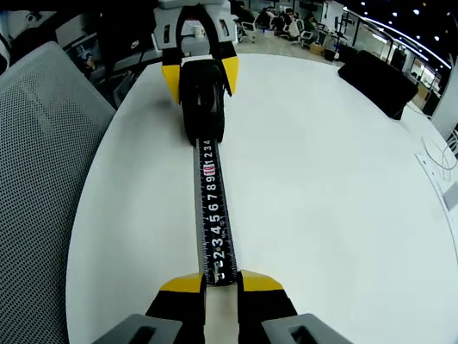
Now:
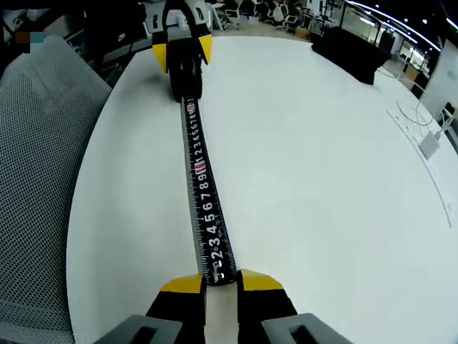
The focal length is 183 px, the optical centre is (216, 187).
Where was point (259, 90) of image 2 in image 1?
[290, 130]
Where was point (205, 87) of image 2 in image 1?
[226, 121]
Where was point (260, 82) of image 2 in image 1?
[290, 118]
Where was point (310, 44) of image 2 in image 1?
[335, 68]
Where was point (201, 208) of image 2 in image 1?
moved
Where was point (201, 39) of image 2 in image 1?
[224, 62]
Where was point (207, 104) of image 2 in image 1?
[230, 149]
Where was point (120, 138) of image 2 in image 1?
[121, 184]
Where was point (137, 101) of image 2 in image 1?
[144, 132]
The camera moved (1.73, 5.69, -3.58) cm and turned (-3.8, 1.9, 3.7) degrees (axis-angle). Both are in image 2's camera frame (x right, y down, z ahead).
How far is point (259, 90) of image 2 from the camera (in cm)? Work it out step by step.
In image 1: (290, 130)
Lens distortion: too large to triangulate
Estimated depth ≈ 25.2 cm
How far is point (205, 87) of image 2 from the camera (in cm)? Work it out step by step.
In image 1: (226, 121)
Lens distortion: too large to triangulate
Estimated depth ≈ 26.1 cm
